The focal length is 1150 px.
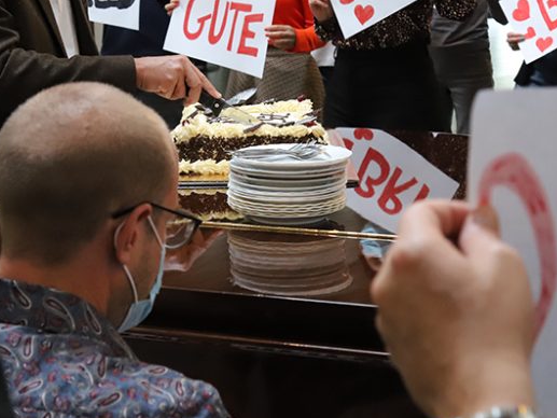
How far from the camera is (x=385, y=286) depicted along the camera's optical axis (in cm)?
81

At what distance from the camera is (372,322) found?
6.23ft

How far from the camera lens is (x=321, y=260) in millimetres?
2174

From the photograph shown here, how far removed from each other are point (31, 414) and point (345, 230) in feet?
3.65

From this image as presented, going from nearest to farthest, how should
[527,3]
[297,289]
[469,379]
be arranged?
[469,379] → [297,289] → [527,3]

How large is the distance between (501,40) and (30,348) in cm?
1394

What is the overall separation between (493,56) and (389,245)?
1121 cm

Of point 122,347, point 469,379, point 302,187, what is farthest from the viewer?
point 302,187

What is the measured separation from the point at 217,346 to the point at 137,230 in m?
0.41

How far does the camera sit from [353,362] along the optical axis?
6.26 ft

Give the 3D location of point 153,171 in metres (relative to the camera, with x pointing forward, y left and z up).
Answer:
(1.65, 0.18, 0.05)

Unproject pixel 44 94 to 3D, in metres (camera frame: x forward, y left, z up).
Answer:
(1.63, 0.33, 0.16)

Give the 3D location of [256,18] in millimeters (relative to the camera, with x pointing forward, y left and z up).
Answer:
(4020, 75, 666)

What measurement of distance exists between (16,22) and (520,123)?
2361 mm

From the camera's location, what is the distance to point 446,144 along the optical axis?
3.26 metres

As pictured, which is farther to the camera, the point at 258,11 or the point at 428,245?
the point at 258,11

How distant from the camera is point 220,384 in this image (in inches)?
78.3

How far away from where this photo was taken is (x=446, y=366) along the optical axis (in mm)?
808

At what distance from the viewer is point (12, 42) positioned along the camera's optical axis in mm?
2944

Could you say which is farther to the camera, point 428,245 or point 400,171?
point 400,171

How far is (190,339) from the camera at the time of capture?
6.56 feet

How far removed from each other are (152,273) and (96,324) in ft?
0.63

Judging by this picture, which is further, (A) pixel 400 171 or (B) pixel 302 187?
(A) pixel 400 171
